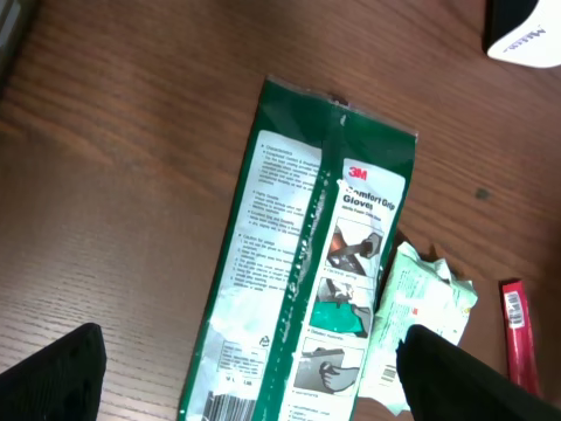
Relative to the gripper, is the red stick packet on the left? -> No
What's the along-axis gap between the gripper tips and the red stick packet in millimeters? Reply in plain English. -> 192 mm along the approach axis.
